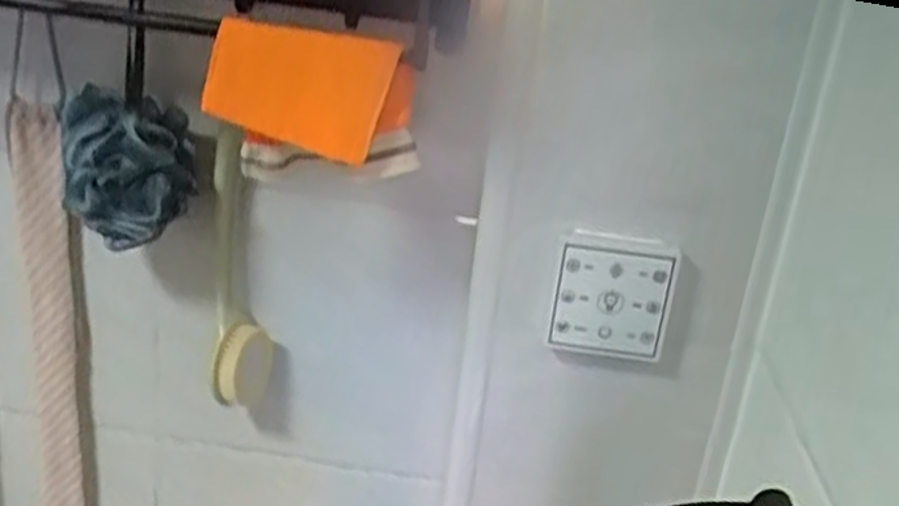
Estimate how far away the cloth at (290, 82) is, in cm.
66.5
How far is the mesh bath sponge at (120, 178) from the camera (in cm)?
82.5
